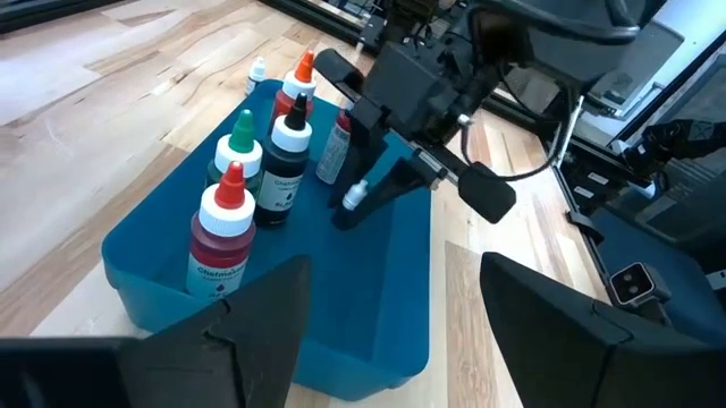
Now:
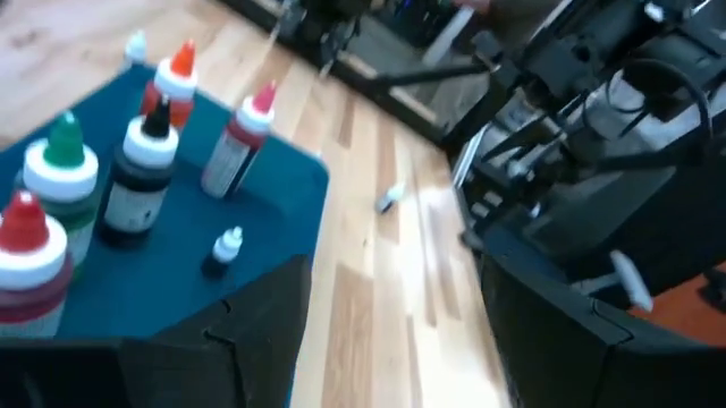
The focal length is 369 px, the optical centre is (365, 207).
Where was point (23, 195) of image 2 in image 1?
[234, 162]
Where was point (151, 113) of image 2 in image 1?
[291, 110]
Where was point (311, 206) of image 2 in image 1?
hidden
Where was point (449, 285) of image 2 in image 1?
[560, 261]
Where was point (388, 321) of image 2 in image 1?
hidden
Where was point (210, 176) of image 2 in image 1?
[324, 163]
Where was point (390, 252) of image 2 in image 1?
[494, 230]
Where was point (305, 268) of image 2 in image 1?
on the gripper
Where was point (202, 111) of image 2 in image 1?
[318, 111]
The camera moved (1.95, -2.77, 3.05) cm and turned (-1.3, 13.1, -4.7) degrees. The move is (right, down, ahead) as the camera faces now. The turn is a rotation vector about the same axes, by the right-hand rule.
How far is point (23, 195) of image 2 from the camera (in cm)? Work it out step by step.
Match in image 1: (234, 162)
Lens distortion: small
Without the rotation = (234, 162) rotated by (1.3, -13.1, 4.7) degrees = (133, 132)
Parallax in x = 133 - 23 = 110 px
Pixels from centre = 133 - 365 = -232 px
Depth = (focal length * move right - pixels from centre * move ahead) / parallax = (369 * 1.95 - (-232) * 3.05) / 110 = (719.55 - (-707.6)) / 110 = 1427.15 / 110 = 13.0 cm
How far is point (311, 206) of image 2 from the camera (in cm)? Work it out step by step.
Match in image 1: hidden, so can't triangulate
Estimated depth ≈ 34.4 cm
